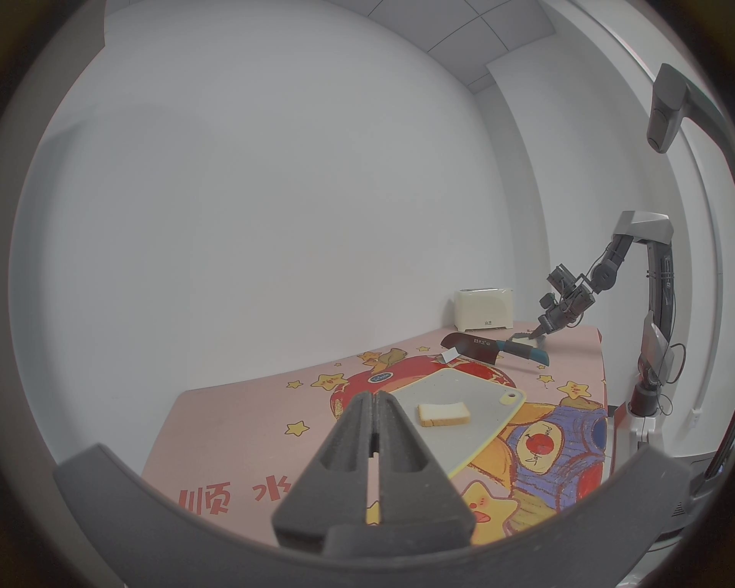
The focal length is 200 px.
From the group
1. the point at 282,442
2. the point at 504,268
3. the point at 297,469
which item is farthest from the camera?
the point at 504,268

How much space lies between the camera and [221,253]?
40.0 cm

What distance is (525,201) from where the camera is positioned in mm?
1195

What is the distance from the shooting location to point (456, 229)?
35.42 inches

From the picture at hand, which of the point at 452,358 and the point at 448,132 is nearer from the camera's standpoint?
the point at 452,358

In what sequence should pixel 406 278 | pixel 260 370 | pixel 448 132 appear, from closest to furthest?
pixel 260 370
pixel 406 278
pixel 448 132

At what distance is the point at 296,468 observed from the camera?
18.4 cm

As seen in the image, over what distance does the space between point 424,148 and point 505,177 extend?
0.98m

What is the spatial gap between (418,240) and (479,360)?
49.0cm

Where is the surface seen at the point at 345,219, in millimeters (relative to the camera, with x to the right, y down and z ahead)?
(-64, -220, 583)

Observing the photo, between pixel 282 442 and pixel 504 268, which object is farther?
pixel 504 268

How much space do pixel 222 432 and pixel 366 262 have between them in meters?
0.55

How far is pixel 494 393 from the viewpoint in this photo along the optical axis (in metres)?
0.30

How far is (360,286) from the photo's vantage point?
0.61m

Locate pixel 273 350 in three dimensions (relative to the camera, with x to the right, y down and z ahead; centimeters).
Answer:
(-23.5, 14.6, 46.2)

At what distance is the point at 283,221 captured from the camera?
0.48m

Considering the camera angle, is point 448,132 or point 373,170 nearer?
point 373,170

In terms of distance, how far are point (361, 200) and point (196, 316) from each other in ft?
1.86

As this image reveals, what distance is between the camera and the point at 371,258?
63.2 centimetres

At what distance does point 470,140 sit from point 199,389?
1.85 metres

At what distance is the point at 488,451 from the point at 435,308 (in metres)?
0.65

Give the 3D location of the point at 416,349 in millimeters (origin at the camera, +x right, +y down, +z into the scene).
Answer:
(150, 174, 589)

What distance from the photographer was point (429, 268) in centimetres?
78.6
